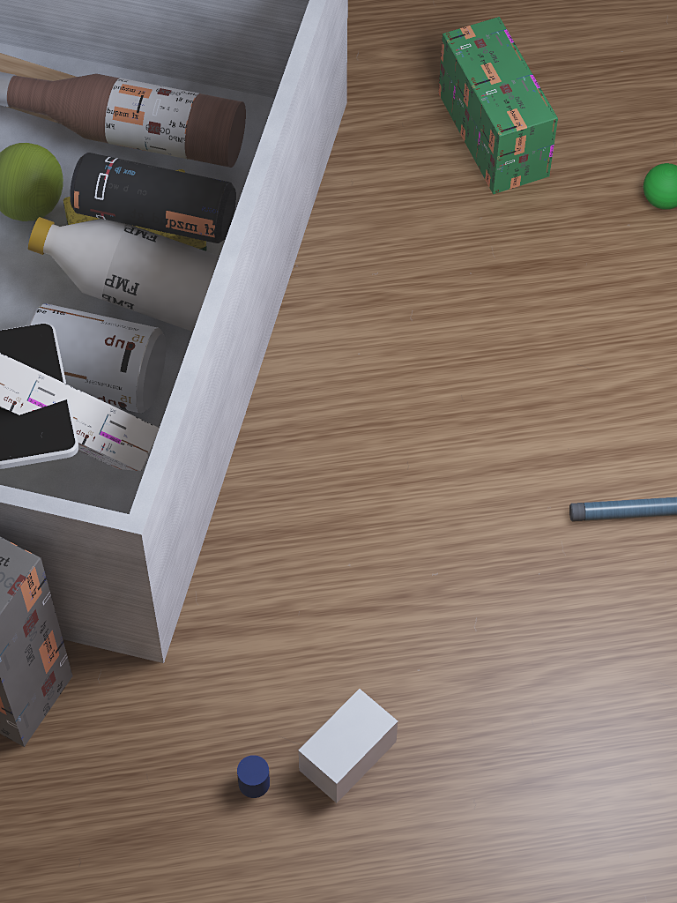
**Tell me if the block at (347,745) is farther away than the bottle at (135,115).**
no

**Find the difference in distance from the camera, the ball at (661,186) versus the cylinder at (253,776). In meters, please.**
about 0.3 m

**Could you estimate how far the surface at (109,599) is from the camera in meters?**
about 1.5 m

